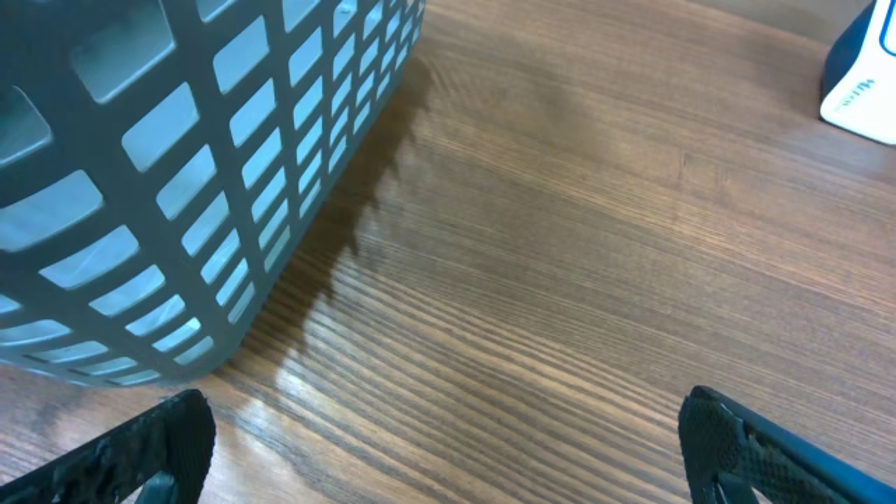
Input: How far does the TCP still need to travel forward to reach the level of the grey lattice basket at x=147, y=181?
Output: Depth-wise, along the approach, the grey lattice basket at x=147, y=181 lies in front of the fingers by 0.046 metres.
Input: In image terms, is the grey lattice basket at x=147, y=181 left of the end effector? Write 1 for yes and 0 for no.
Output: 1
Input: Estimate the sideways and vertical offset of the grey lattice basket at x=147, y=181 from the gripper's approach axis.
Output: The alignment correction needed for the grey lattice basket at x=147, y=181 in the gripper's own frame is 0.080 metres left and 0.036 metres up.
